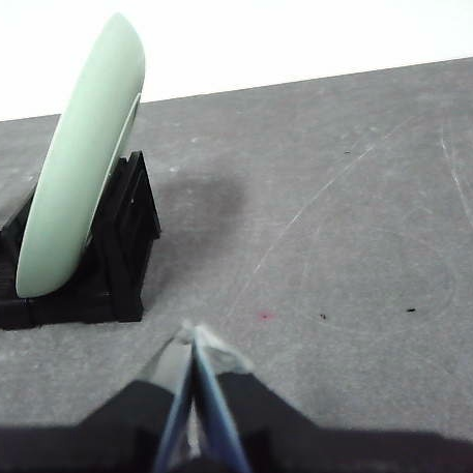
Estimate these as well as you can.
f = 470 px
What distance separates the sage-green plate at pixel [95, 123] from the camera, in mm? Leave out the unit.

241

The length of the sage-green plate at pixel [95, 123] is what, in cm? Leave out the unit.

17

